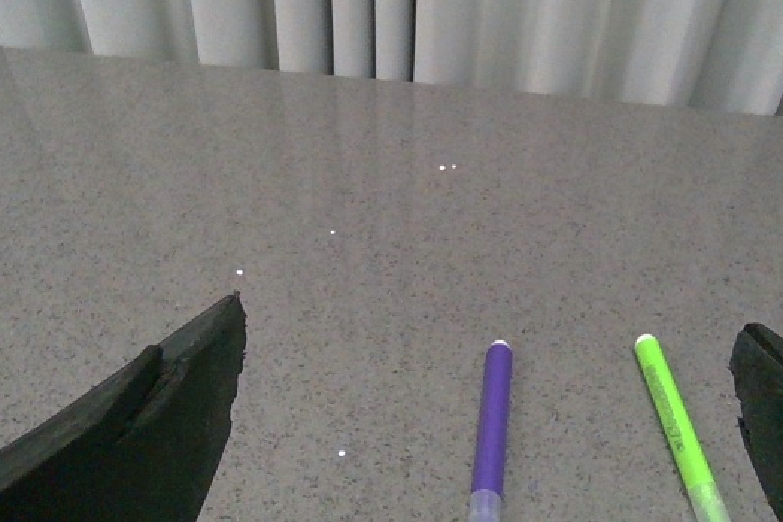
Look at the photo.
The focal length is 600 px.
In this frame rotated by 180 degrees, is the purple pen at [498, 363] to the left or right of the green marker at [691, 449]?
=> right
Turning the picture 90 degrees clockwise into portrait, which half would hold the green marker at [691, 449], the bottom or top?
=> bottom
